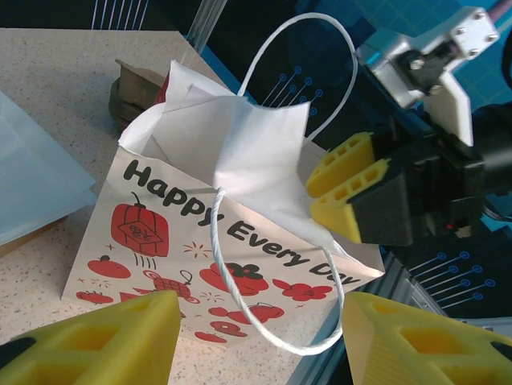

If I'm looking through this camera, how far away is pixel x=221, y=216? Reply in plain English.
8.0 in or so.
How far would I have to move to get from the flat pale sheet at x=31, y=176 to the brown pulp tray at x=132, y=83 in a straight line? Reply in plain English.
Looks like 6.6 in.
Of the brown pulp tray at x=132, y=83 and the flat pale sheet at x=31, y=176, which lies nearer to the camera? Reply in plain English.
That's the flat pale sheet.
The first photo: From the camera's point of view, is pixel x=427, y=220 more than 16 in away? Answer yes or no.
No
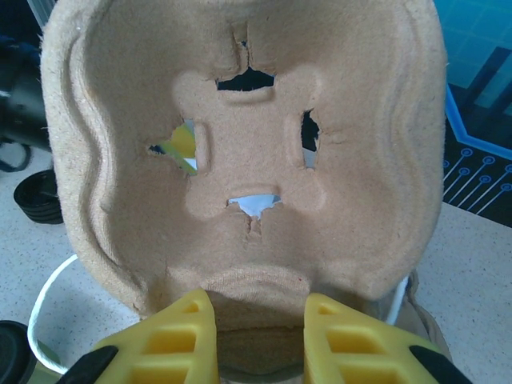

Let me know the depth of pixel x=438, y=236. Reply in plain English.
Looks like 22.8 in.
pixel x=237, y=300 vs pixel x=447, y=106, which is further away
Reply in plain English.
Pixel x=447, y=106 is the farther one.
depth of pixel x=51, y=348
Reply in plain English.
It's 16.7 in away.
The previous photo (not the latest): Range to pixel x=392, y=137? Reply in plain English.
I'd estimate 9.0 in.
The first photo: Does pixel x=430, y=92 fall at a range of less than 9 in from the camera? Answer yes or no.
Yes
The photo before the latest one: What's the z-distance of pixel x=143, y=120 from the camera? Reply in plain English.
7.8 in.
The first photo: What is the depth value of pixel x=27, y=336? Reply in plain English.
2.6 in.
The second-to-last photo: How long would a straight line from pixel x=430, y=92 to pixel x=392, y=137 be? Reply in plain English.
The distance is about 2.3 in.
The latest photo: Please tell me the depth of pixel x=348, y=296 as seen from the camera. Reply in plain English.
I'd estimate 3.8 in.
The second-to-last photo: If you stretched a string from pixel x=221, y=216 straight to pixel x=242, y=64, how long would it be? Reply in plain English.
roughly 26.9 in
